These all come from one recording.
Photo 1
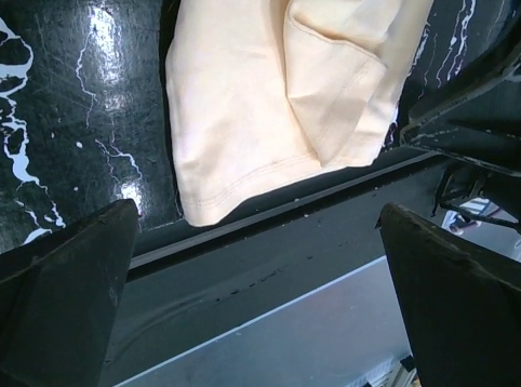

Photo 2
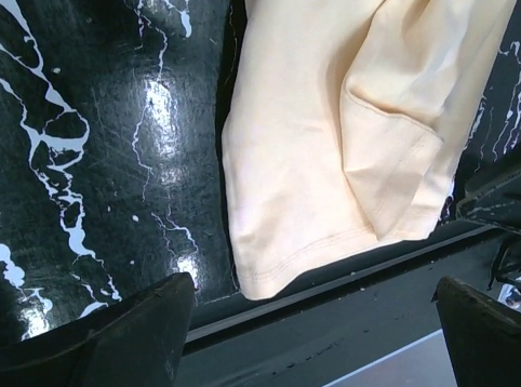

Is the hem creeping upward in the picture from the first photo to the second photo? No
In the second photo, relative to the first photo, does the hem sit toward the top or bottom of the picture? Bottom
